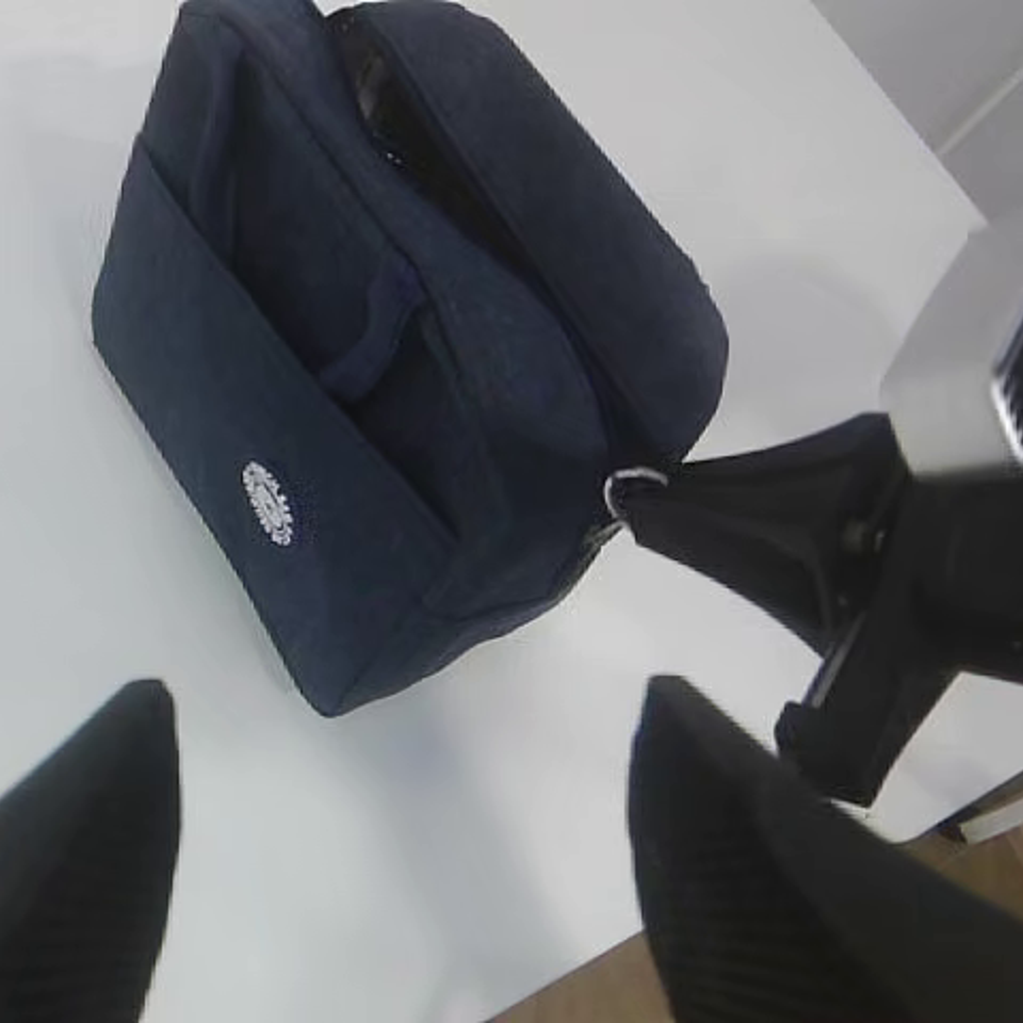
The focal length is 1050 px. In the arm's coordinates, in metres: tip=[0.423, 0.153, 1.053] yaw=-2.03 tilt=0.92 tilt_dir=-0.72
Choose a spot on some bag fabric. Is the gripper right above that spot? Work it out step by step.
Bag fabric: pixel (395, 314)
Spot straight below the gripper: (117, 962)
Error right in the picture ≈ 0.037 m
Error up in the picture ≈ 0.155 m
Picture right, in the arm's axes = (cos(yaw), sin(yaw)) = (cos(-2.03), sin(-2.03)) = (-0.443, -0.896)
Picture up, in the arm's axes = (-sin(yaw), cos(yaw)) = (0.896, -0.443)
Move = error right × picture right + error up × picture up = 0.037 × (-0.443, -0.896) + 0.155 × (0.896, -0.443) = (0.122, -0.102) m
New position = tip + move = (0.423, 0.153) + (0.122, -0.102) = (0.545, 0.051) m
Length of the move = √(0.122² + (-0.102)²) = 0.159 m
Lined up (within 0.02 m)? 0.159 ≥ 0.02, so no
